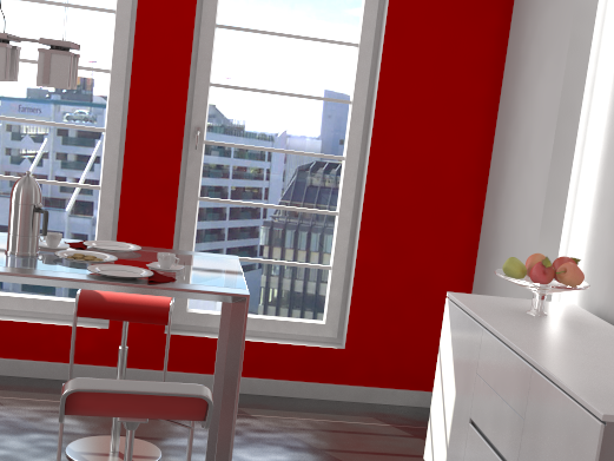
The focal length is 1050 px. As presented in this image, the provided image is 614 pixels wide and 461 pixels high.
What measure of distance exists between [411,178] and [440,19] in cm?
87

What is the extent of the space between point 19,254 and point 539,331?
1924mm

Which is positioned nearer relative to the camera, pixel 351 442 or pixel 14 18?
pixel 351 442

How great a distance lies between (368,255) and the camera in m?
5.80

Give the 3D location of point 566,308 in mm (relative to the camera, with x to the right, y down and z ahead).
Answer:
(1150, 345, 4575)

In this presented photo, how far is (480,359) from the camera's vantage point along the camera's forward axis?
4.05m

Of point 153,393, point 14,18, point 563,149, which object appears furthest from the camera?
point 14,18

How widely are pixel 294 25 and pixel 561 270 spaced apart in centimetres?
225

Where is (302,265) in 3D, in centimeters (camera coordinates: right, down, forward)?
(-2, 20, 588)

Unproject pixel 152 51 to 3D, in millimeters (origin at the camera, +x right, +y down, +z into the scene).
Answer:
(-798, -927, 5522)

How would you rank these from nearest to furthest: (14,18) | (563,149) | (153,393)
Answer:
(153,393) → (563,149) → (14,18)

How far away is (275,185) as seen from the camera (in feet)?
19.1

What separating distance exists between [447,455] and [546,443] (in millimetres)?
1142

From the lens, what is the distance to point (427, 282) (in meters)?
5.86

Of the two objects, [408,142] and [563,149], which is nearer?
[563,149]

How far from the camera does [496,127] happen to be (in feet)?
18.9

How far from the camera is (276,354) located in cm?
581

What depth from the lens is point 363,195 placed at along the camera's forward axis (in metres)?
5.76

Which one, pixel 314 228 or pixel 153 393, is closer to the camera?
pixel 153 393

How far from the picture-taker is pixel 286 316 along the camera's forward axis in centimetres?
592

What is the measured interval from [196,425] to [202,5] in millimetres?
2208

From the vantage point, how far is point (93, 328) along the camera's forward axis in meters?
5.68

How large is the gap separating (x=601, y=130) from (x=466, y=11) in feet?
4.00
